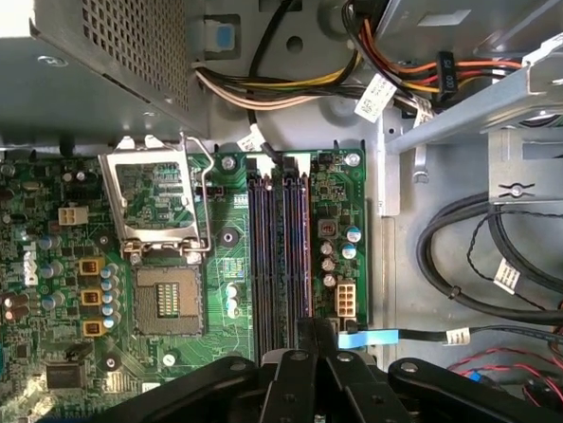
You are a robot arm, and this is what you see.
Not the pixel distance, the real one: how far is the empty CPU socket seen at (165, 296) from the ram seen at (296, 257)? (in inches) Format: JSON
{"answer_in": 3.2}
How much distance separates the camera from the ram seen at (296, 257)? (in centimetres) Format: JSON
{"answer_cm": 21.5}
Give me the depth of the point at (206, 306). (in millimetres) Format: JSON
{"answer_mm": 225}
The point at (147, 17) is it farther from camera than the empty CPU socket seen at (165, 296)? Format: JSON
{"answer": false}
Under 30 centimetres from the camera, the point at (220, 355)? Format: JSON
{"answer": true}
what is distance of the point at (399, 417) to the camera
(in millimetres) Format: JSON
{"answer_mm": 80}
